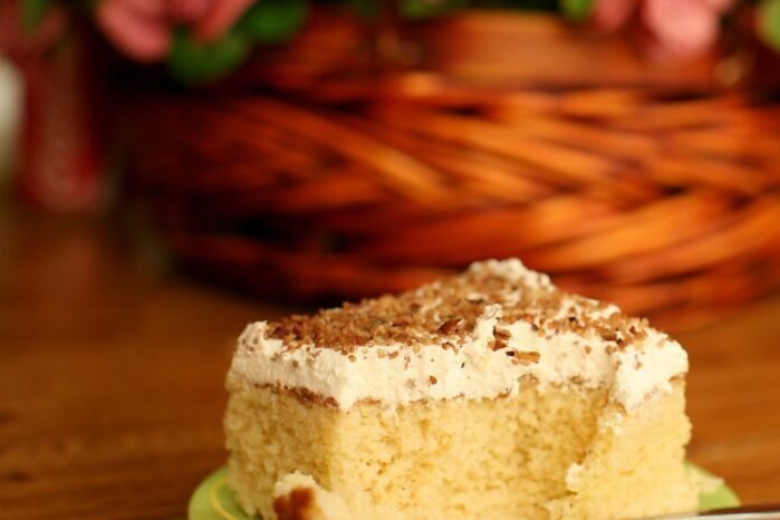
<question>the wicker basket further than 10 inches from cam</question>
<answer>Yes</answer>
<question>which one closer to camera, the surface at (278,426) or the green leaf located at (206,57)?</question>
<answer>The surface at (278,426)</answer>
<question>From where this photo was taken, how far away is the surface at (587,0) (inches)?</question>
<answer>29.6 inches</answer>
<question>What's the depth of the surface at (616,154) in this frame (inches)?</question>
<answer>30.5 inches</answer>
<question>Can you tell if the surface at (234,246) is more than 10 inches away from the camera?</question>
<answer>Yes</answer>
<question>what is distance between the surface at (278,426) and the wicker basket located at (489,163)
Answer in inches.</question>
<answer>9.2 inches</answer>
